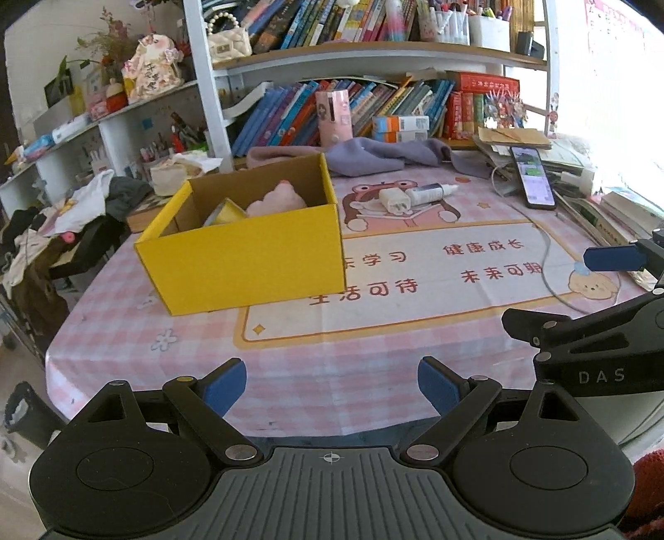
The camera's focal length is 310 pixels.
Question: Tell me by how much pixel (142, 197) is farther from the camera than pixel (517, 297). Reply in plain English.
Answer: by 15 inches

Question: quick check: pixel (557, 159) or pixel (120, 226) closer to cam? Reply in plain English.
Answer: Pixel (557, 159) is closer.

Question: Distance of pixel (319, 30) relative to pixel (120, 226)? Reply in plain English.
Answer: Roughly 30 inches.

